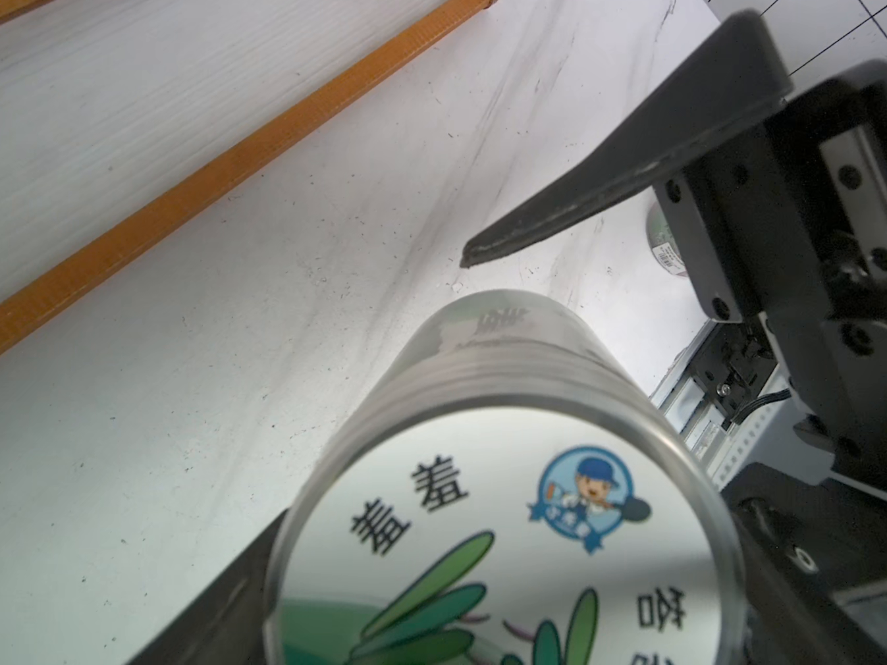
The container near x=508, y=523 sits 1.3 in from the gripper's fingertips.
